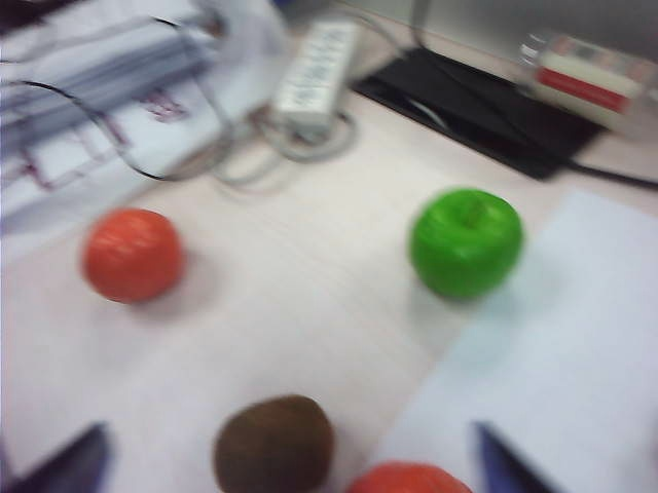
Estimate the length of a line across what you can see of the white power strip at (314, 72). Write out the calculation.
True size ≈ 6.6 cm
Endpoints: (293, 62), (343, 87)
Size in pixels = √((343 - 293)² + (87 - 62)²) = 56 px
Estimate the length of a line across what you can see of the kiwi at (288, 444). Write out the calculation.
True size ≈ 6.9 cm
Endpoints: (215, 444), (333, 444)
Size in pixels = 333 - 215 = 118 px
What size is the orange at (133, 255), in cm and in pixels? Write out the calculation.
True size ≈ 7.2 cm
Endpoints: (133, 209), (133, 301)
Size in pixels = 301 - 209 = 92 px
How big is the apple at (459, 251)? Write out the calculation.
True size ≈ 7.8 cm
Endpoints: (435, 290), (494, 196)
Size in pixels = √((494 - 435)² + (290 - 196)²) = 111 px
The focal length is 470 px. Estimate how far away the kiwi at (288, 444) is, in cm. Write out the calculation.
Distance = focal length · true size / size in pixels = 470 · 6.9 / 118 = 27.5 cm
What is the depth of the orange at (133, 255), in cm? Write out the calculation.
Distance = focal length · true size / size in pixels = 470 · 7.2 / 92 = 36.8 cm
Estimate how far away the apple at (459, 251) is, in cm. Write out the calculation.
Distance = focal length · true size / size in pixels = 470 · 7.8 / 111 = 33.0 cm
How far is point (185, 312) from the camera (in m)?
0.386
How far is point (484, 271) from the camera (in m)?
0.307
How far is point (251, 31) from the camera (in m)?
0.534
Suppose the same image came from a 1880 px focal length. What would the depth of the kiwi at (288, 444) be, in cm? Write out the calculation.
Distance = focal length · true size / size in pixels = 1880 · 6.9 / 118 = 109.9 cm
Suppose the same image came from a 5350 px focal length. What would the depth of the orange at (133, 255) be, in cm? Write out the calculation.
Distance = focal length · true size / size in pixels = 5350 · 7.2 / 92 = 418.7 cm
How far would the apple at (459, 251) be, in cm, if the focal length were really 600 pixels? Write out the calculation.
Distance = focal length · true size / size in pixels = 600 · 7.8 / 111 = 42.2 cm
